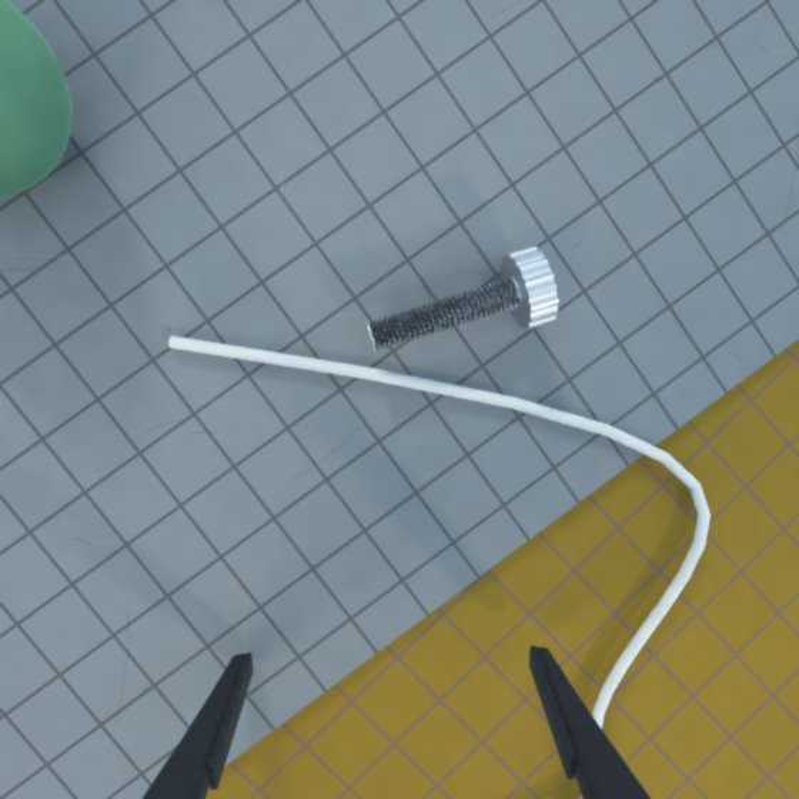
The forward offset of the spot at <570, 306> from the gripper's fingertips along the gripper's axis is 3 cm.
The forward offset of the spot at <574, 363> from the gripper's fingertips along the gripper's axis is 2 cm.
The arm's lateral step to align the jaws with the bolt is 3 cm to the right.
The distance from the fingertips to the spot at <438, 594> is 2 cm.
